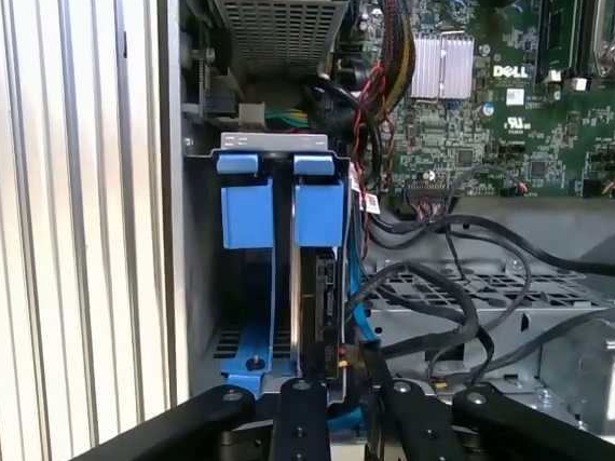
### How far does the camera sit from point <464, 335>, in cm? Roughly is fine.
24 cm.

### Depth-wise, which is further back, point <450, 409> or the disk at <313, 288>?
The disk at <313, 288>.

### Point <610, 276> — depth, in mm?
274 mm.

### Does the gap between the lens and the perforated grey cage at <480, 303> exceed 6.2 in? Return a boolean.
True

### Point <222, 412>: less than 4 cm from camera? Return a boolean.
False

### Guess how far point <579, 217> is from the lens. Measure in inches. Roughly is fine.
13 in.

